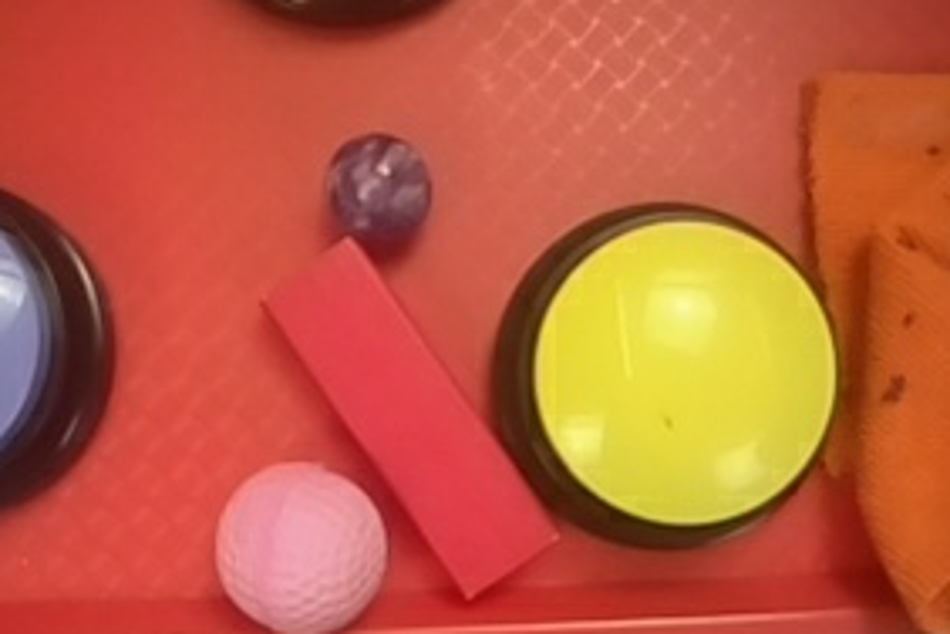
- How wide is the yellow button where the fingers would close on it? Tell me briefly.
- For the yellow button, the width is 8.2 centimetres.
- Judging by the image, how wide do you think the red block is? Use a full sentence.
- The real width of the red block is roughly 2.7 centimetres.
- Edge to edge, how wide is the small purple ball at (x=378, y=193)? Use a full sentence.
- Side to side, the width of the small purple ball at (x=378, y=193) is about 2.7 centimetres.
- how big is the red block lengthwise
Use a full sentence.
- The real-world length of the red block comes to approximately 9.0 centimetres.
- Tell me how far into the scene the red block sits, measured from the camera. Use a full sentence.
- Measured from the camera, the red block is 27.5 centimetres away.
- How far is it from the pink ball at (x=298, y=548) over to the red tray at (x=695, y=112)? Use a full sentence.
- Between the pink ball at (x=298, y=548) and the red tray, the distance is 15.2 centimetres.
